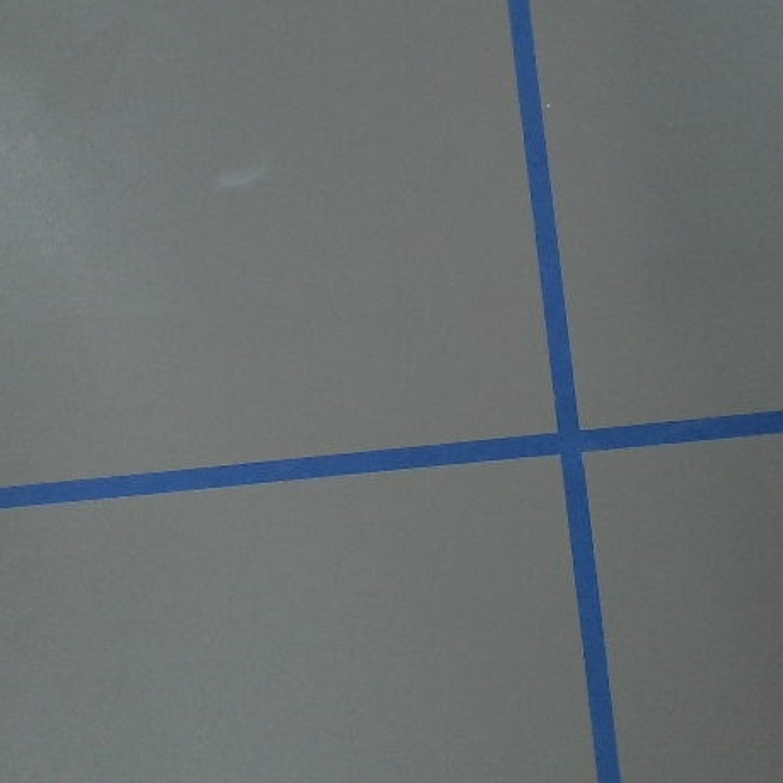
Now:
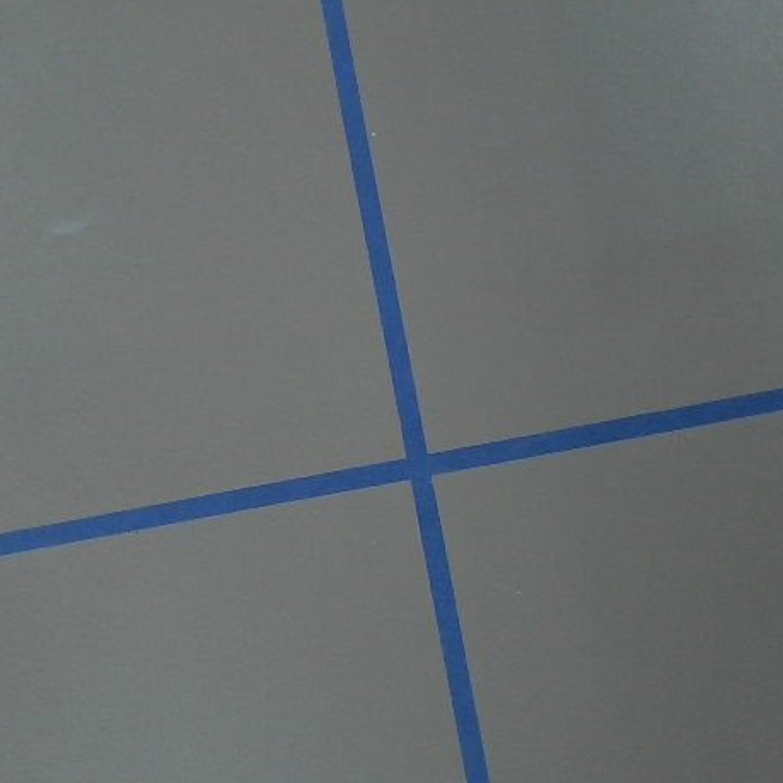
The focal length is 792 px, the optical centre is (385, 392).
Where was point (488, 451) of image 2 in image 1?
[642, 432]
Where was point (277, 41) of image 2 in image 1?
[457, 8]
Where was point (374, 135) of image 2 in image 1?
[549, 108]
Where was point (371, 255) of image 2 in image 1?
[536, 227]
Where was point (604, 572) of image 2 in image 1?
[752, 564]
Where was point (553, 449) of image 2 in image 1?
[708, 436]
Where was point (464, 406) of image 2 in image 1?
[621, 386]
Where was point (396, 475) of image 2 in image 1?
[546, 448]
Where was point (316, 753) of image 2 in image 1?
[445, 717]
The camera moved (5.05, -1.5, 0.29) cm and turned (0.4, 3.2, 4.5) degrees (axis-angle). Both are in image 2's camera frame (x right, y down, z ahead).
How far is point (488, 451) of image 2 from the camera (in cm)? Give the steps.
Match in image 1: (642, 432)
Lens distortion: small
With the camera's turn undone = (642, 432) rotated by (-0.4, -3.2, -4.5) degrees = (597, 419)
Parallax in x = 597 - 488 = 109 px
Pixels from centre = 597 - 385 = 212 px
Depth = (focal length * move right - pixels from centre * move ahead) / parallax = (792 * 5.05 - 212 * 0.29) / 109 = (3999.6 - 61.48) / 109 = 3938.12 / 109 = 36.1 cm
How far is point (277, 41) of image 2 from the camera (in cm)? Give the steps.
Match in image 1: (457, 8)
Lens distortion: small
With the camera's turn undone = (457, 8) rotated by (-0.4, -3.2, -4.5) degrees = (383, 13)
Parallax in x = 383 - 277 = 106 px
Pixels from centre = 383 - 385 = -2 px
Depth = (focal length * move right - pixels from centre * move ahead) / parallax = (792 * 5.05 - (-2) * 0.29) / 106 = (3999.6 - (-0.58)) / 106 = 4000.18 / 106 = 37.7 cm
